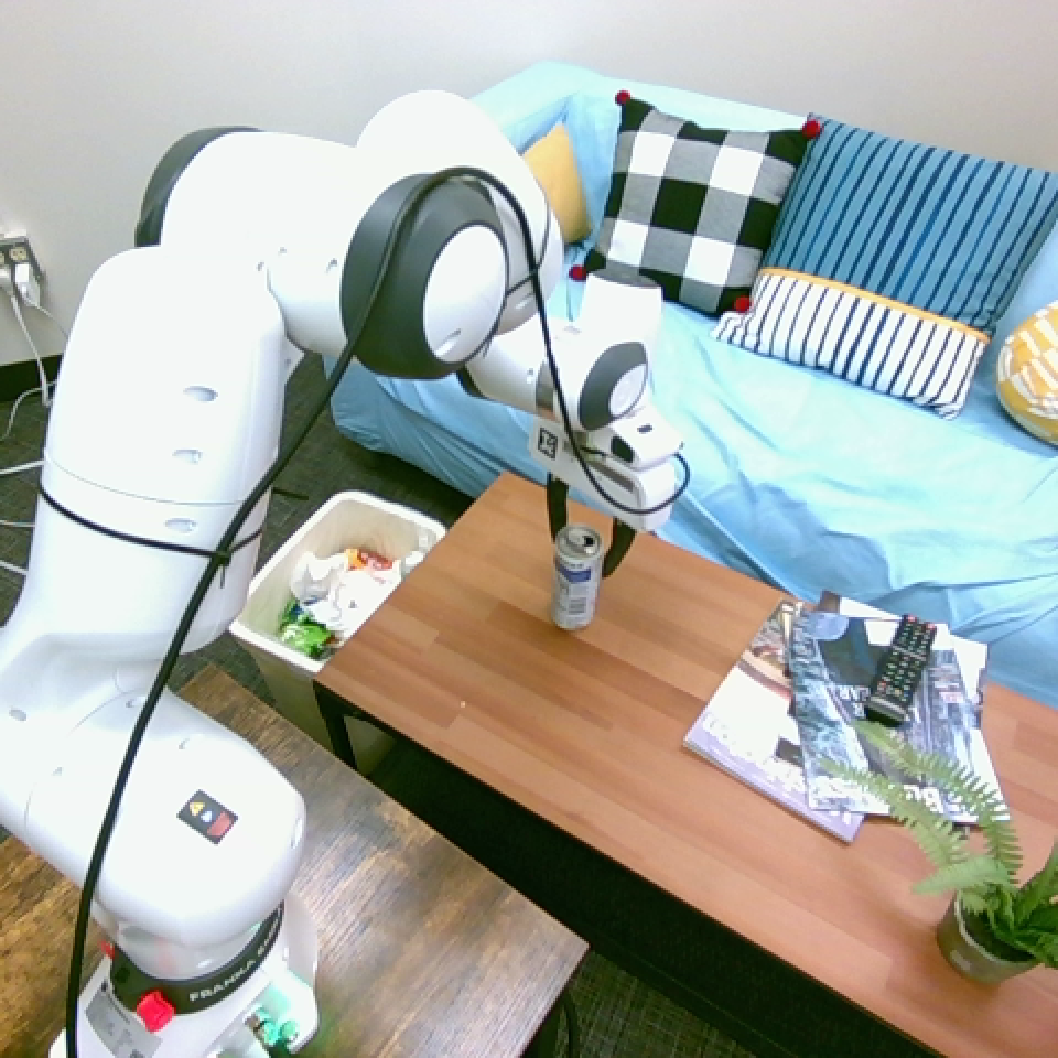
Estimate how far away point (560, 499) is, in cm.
104.6
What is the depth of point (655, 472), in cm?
90.5
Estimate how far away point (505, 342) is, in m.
0.825
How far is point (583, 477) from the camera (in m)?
0.988
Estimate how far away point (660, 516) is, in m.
0.930
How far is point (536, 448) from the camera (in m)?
1.040
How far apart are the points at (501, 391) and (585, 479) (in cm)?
18.7
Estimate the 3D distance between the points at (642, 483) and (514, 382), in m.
0.179
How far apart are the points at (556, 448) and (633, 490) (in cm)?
12.2
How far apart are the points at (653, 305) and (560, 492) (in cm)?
26.9
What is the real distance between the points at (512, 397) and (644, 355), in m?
0.131
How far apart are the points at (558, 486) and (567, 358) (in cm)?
26.5
